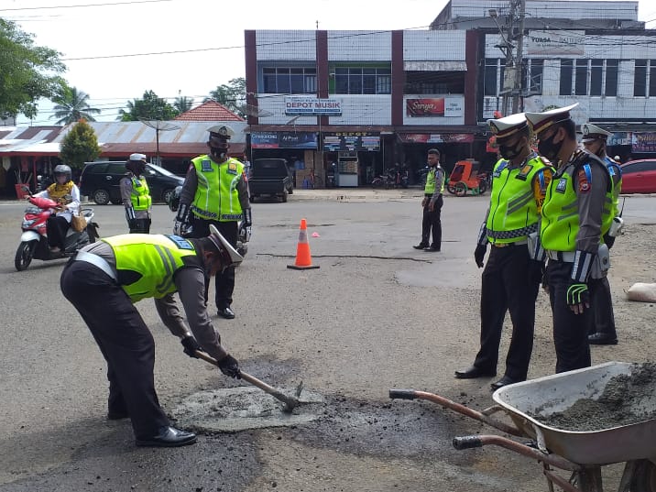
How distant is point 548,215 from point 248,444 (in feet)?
7.89

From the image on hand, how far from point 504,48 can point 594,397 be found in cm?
3224

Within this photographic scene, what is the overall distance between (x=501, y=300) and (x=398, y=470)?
199 cm

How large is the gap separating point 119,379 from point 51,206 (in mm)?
8218

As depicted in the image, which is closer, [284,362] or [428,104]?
[284,362]

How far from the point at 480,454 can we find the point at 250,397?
177 centimetres

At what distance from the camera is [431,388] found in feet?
17.7

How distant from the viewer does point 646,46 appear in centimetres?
3981

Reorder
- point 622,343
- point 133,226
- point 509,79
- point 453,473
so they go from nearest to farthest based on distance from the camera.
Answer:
point 453,473
point 622,343
point 133,226
point 509,79

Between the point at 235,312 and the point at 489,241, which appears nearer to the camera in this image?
the point at 489,241

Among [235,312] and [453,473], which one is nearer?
[453,473]

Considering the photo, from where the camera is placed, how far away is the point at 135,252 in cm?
433

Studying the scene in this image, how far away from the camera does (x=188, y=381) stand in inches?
221

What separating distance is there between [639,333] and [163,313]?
4.80 m

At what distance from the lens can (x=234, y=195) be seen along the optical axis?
7.99m

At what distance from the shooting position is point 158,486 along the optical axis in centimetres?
384

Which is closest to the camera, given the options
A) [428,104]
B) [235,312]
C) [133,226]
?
[235,312]

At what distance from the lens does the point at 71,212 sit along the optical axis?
1196 cm

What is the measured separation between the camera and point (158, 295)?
14.8ft

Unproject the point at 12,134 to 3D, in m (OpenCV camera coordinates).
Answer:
(-18.73, -6.62, 44.13)

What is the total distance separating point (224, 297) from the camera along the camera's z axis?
316 inches

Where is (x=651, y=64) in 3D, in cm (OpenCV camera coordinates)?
(1838, -1030, 4016)

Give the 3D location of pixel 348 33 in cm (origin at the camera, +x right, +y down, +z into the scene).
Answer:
(116, -1166, 3989)
